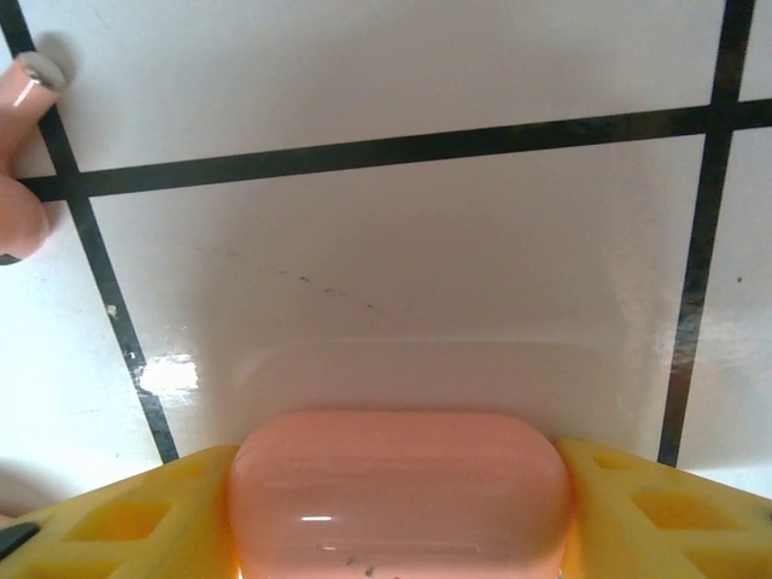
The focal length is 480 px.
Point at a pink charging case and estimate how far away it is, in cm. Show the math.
Position in the image: (390, 495)
Endpoints: (229, 495), (569, 495)
Span in pixels = 569 − 229 = 340 px
Actual span ≈ 5.5 cm
Depth = focal length × actual span ÷ span in pixels = 480 × 5.5 ÷ 340 = 7.8 cm
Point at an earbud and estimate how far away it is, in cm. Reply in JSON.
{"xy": [33, 83], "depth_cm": 6.5}
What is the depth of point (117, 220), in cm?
7.7
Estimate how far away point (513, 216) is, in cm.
7.5
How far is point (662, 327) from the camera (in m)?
0.08
